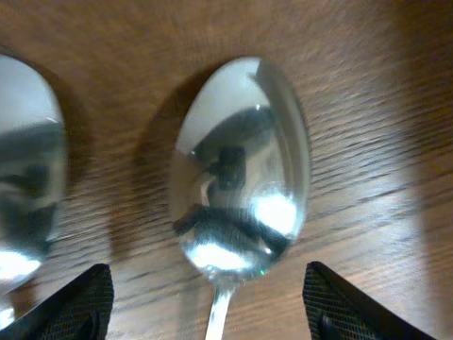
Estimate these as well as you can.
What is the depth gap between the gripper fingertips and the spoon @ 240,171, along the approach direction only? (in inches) roughly 0.4 in
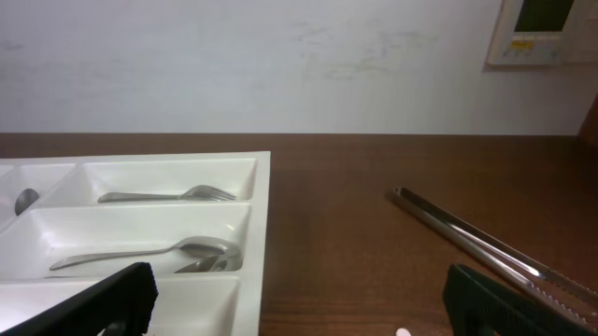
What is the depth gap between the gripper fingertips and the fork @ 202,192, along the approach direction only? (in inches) roughly 11.7 in
